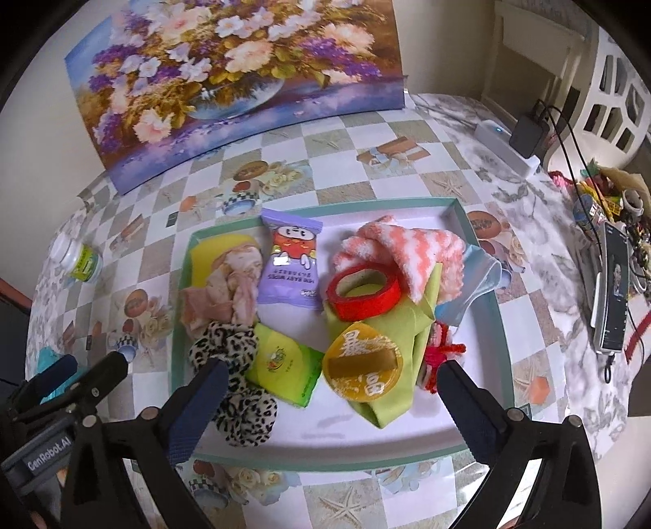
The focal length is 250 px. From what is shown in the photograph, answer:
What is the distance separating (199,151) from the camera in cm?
35.5

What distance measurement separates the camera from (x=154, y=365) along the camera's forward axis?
0.225 metres

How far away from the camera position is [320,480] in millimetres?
169

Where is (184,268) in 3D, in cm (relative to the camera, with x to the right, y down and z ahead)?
(-15.1, -1.9, 23.0)

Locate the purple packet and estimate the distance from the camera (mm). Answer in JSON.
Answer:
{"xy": [291, 260], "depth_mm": 208}

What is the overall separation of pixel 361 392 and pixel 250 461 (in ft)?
0.418

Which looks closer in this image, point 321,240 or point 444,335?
point 444,335

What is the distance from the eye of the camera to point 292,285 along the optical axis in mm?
214

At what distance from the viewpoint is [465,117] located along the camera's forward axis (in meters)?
0.334

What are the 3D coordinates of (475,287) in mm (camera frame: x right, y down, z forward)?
(115, 1, 175)

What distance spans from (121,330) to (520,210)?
554 millimetres

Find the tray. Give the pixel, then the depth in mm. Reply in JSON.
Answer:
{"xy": [486, 353], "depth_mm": 188}

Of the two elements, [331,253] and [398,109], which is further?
[398,109]

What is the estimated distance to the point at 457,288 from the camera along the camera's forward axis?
177 mm

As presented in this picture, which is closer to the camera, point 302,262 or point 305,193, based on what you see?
point 302,262

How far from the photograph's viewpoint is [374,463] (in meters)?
0.153

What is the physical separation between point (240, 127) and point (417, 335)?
0.409 m

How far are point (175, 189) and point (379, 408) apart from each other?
41.6cm

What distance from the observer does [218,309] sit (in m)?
0.175

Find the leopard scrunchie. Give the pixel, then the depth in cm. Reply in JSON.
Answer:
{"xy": [234, 366], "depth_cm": 14.9}
